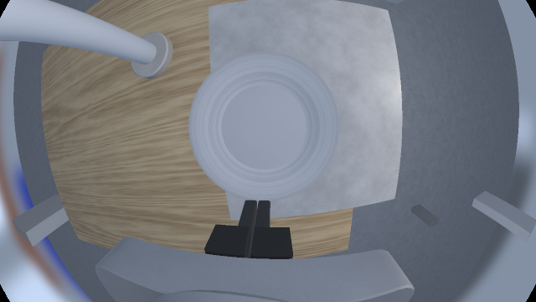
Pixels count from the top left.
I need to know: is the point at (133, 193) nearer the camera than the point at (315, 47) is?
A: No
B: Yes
A

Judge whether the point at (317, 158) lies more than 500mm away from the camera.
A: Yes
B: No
B

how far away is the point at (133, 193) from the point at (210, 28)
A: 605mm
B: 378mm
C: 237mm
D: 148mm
B

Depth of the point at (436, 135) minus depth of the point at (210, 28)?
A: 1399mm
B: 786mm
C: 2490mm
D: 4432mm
B

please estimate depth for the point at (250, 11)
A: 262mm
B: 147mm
A

